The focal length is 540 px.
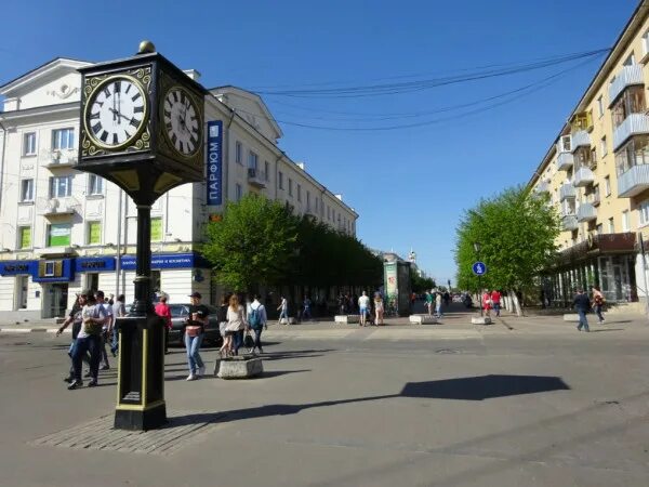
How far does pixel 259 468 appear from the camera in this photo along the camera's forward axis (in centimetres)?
512

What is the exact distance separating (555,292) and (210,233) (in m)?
40.8

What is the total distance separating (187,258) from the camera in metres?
34.1

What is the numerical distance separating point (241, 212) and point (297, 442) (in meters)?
27.3

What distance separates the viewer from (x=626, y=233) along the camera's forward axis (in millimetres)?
32281

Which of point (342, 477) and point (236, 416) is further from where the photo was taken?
point (236, 416)

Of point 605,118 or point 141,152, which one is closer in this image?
point 141,152

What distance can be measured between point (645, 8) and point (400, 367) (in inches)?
1083

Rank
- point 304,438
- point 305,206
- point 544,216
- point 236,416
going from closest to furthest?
point 304,438 < point 236,416 < point 544,216 < point 305,206

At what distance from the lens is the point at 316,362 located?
1346 cm

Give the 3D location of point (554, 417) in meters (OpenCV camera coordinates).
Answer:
(2.97, 2.24, 6.97)

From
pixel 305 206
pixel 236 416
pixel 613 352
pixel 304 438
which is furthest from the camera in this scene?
pixel 305 206

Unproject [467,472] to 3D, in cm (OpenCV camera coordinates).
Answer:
(130, 208, 491)

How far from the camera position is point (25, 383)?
10.7 metres

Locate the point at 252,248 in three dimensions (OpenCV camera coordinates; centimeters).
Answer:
(-433, 29, 3244)

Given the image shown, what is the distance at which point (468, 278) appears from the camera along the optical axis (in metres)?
50.7

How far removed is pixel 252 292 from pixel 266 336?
11.3 m

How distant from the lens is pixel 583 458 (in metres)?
5.28

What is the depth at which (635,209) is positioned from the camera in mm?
32656

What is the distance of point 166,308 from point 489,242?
25927 mm

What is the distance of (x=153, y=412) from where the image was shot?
6500 millimetres

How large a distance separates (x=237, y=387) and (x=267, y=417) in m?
2.57

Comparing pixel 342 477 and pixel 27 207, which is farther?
pixel 27 207
